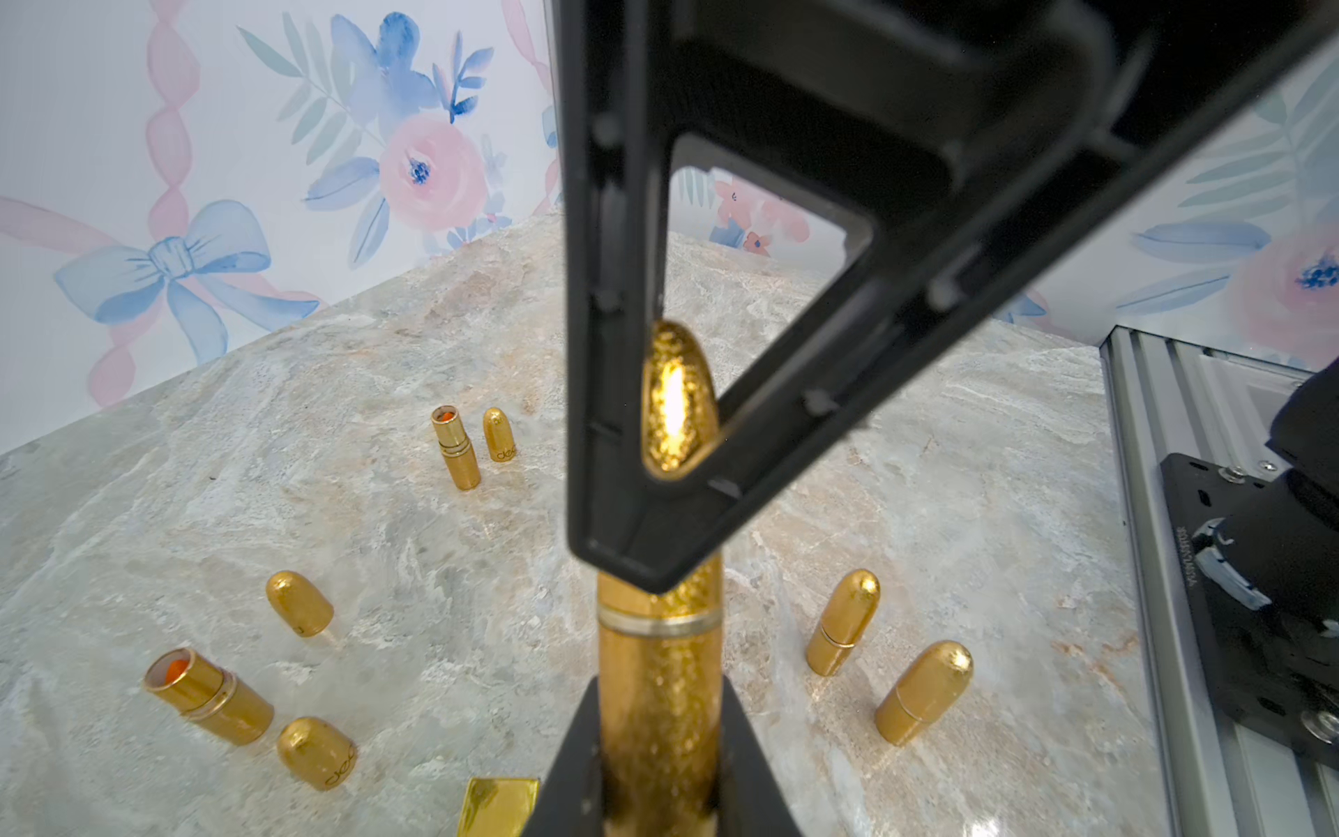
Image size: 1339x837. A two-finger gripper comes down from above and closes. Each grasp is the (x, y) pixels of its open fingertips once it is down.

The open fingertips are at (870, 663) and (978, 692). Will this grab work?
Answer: Yes

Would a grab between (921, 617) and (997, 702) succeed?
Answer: No

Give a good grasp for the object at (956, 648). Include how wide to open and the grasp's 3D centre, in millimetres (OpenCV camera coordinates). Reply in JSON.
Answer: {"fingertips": [[886, 648], [969, 737]], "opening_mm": 40, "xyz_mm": [115, 108, 203]}

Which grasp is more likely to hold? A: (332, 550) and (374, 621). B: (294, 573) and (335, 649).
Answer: B

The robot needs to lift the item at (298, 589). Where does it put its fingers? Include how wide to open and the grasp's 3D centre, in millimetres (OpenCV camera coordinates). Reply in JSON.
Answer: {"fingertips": [[268, 661], [342, 570]], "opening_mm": 51, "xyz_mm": [-194, 97, 258]}

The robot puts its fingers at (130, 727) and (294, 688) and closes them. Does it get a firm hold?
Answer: Yes

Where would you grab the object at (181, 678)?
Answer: [[167, 752], [262, 652]]

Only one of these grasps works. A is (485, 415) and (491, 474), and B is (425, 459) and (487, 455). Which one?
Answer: B

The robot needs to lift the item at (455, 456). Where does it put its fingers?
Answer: [[427, 462], [487, 439]]

